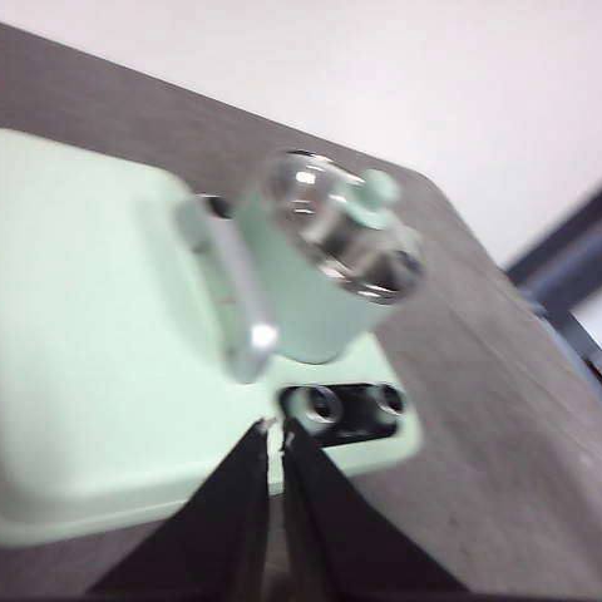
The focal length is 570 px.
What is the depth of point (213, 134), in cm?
74.0
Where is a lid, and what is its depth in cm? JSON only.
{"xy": [334, 212], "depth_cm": 43.2}
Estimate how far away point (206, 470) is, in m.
0.30
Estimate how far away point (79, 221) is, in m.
0.36
